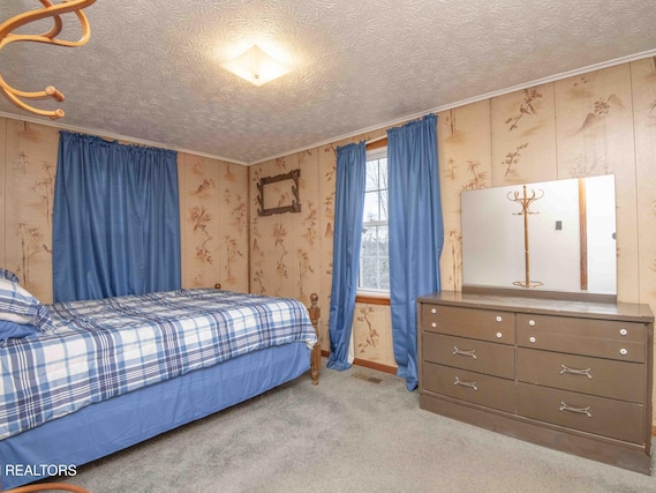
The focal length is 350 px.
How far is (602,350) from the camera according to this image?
1848 millimetres

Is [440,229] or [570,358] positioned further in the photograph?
[440,229]

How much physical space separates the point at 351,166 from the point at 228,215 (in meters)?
1.85

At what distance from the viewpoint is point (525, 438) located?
6.83 ft

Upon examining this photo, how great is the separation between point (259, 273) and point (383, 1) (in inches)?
138

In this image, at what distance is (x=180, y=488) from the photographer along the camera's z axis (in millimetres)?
1793

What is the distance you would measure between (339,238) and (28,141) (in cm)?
289

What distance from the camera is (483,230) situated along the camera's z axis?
2717 millimetres

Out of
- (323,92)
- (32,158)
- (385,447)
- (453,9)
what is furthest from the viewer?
(32,158)

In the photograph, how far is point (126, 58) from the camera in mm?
2165

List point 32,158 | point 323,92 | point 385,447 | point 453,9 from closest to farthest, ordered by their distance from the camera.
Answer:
1. point 453,9
2. point 385,447
3. point 323,92
4. point 32,158

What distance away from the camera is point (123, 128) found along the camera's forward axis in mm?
3404

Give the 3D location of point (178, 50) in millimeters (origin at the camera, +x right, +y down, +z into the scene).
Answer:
(-874, -1147, 2079)

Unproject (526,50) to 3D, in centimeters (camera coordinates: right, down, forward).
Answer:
(120, -118, 206)

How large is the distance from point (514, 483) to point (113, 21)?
3.10m

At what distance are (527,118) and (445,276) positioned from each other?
4.46 feet

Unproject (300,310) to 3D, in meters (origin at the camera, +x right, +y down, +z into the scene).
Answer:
(-0.23, 0.54, 2.99)

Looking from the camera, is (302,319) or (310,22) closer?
(310,22)

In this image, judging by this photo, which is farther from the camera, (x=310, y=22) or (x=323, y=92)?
(x=323, y=92)

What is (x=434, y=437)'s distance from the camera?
85.7 inches

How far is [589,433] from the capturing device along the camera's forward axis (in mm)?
1882

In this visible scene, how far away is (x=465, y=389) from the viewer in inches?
91.7

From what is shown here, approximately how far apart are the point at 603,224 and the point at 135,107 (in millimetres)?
3582
